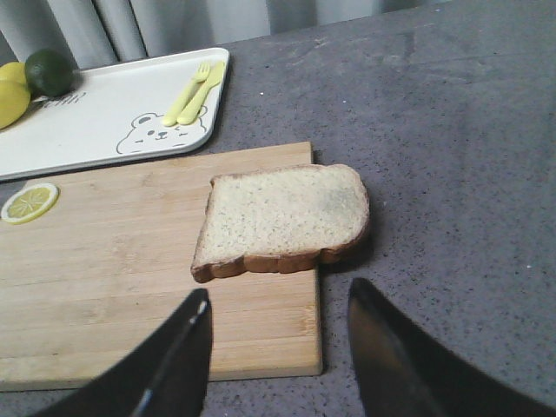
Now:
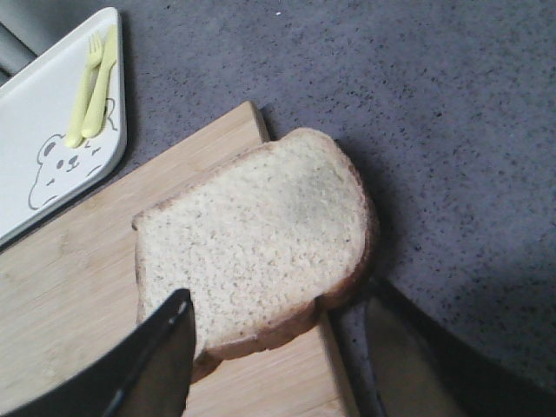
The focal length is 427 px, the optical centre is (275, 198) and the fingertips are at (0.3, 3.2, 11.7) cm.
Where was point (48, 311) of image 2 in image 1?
[121, 214]
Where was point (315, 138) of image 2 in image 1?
[349, 172]
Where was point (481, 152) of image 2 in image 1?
[441, 219]
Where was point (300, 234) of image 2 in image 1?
[323, 216]
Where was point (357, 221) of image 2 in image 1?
[359, 220]
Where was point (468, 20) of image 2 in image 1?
[461, 150]
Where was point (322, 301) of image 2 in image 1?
[324, 253]
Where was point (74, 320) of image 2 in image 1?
[142, 224]
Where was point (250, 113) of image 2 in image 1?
[308, 148]
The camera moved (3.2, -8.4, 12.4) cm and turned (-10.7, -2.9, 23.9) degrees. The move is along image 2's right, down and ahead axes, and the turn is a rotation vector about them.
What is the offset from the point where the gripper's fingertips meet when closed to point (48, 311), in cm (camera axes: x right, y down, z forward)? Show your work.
Same point in image 1: (121, 214)
Lens distortion: small
Without the rotation = (121, 214) rotated by (10.7, 2.9, -23.9) degrees = (148, 192)
Parallax in y = 192 − 311 = -119 px
Pixels from centre = 192 − 198 = -6 px
Depth = (focal length × move down − pixels from centre × move ahead) ÷ parallax = (427 × (-8.4) − (-6) × 12.4) ÷ (-119) = (-3586.8 − (-74.4)) ÷ (-119) = -3512.4 ÷ (-119) = 29.5 cm
Right of the camera ≈ -15.5 cm
Down from the camera ≈ 7.7 cm
Offset = (right, down, depth) − fingertips = (-15.5, 7.7, 29.5) − (0.3, 3.2, 11.7) = (-15.8, 4.5, 17.8) cm
Would closing now pinch that exact spot? no
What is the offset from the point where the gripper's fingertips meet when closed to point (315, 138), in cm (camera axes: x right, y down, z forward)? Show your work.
Same point in image 1: (349, 172)
Lens distortion: small
Without the rotation = (349, 172) rotated by (10.7, 2.9, -23.9) degrees = (339, 58)
Parallax in y = 58 − 138 = -80 px
Pixels from centre = 58 − 198 = -140 px
Depth = (focal length × move down − pixels from centre × move ahead) ÷ parallax = (427 × (-8.4) − (-140) × 12.4) ÷ (-80) = (-3586.8 − (-1736)) ÷ (-80) = -1850.8 ÷ (-80) = 23.1 cm
Right of the camera = (x − centre x) × depth ÷ focal length = (315 − 275) × 23.1 ÷ 427 = 2.2 cm
Down from the camera = (y − centre y) × depth ÷ focal length = (138 − 198) × 23.1 ÷ 427 = -3.2 cm
Offset = (right, down, depth) − fingertips = (2.2, -3.2, 23.1) − (0.3, 3.2, 11.7) = (1.9, -6.4, 11.4) cm
Would closing now pinch that exact spot? no
